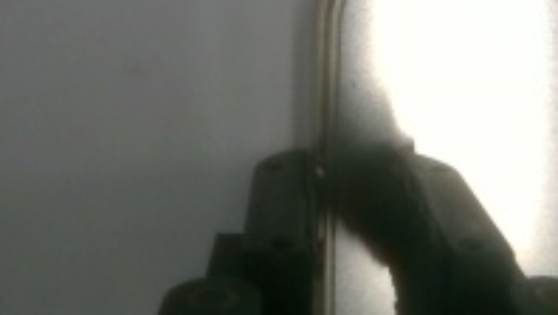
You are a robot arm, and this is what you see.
Query: Pixel [226, 66] — depth? No need to be exact.
Result: 10 cm.
Query: How much distance separates the camera from pixel [342, 74]? No need to be exact.
Result: 10 cm.
Query: How far is pixel [350, 150] located from pixel [356, 265]? No need to be exact.
Result: 2 cm.
